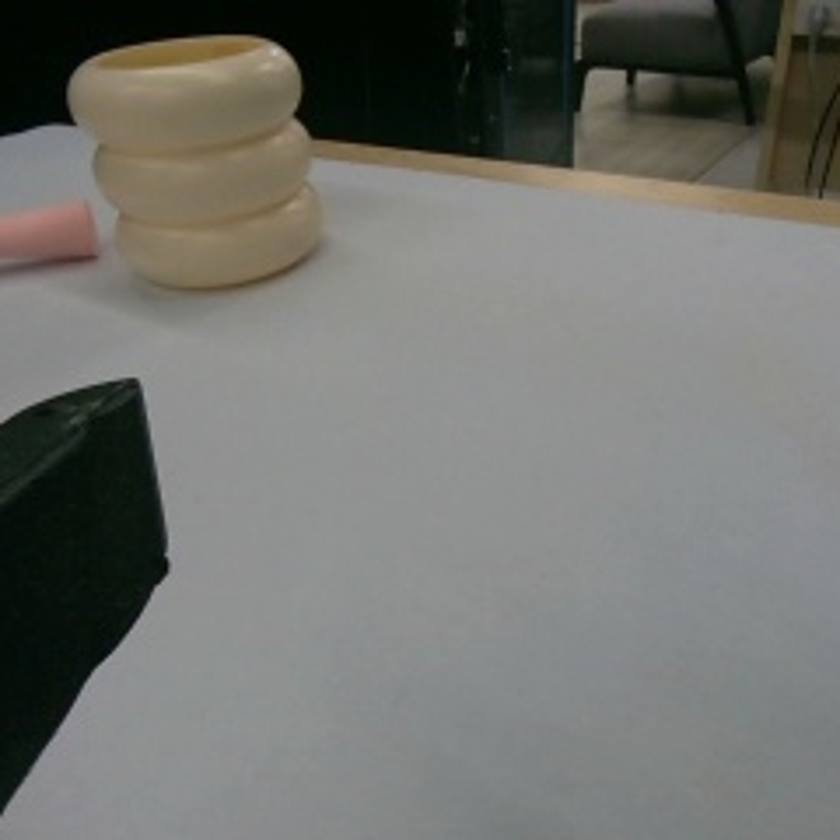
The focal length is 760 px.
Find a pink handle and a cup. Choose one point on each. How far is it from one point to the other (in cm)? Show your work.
Pink handle: pixel (47, 232), depth ≈ 39.1 cm
Cup: pixel (183, 103), depth ≈ 31.6 cm
Difference in the image plane ≈ 10.6 cm
Depth difference = 39.1 - 31.6 = 7.5 cm
Total distance = √(difference in the image plane² + depth difference²) = √(10.6² + 7.5²) = 13.0 cm
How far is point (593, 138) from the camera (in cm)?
311.5
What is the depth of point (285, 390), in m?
0.29
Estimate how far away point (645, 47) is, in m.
3.17
